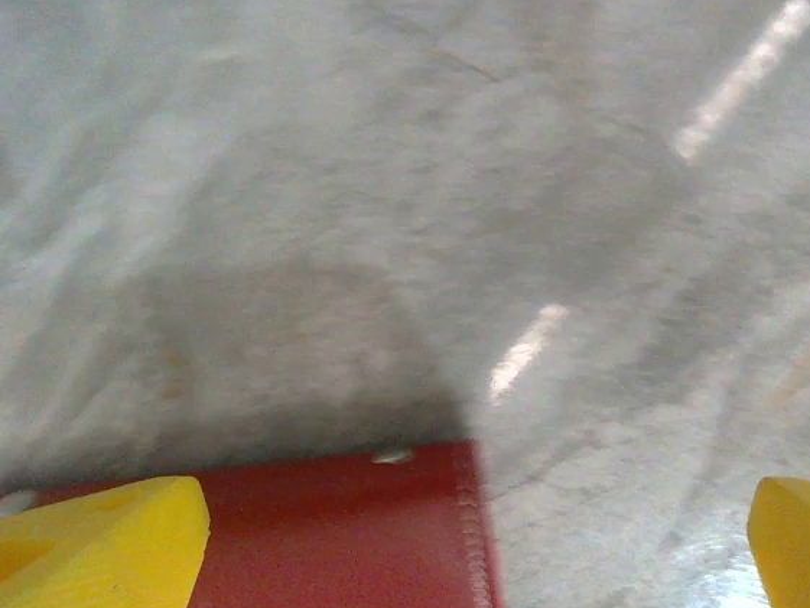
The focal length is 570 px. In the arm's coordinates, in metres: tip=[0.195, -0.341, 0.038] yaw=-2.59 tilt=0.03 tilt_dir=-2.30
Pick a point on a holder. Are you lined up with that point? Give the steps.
Holder: at (332, 549)
Going straight down, the gripper lands at: (473, 420)
Error right in the picture ≈ -0.027 m
Error up in the picture ≈ -0.015 m
Picture right, in the arm's axes = (cos(yaw), sin(yaw)) = (cos(-2.59), sin(-2.59)) = (-0.852, -0.524)
Picture up, in the arm's axes = (-sin(yaw), cos(yaw)) = (0.524, -0.852)
Move = error right × picture right + error up × picture up = -0.027 × (-0.852, -0.524) + (-0.015) × (0.524, -0.852) = (0.015, 0.027) m
Target = tip + move = (0.195, -0.341) + (0.015, 0.027) = (0.210, -0.314) m
Length of the move = √(0.015² + 0.027²) = 0.031 m
Lined up (within 0.02 m)? 0.031 ≥ 0.02, so no
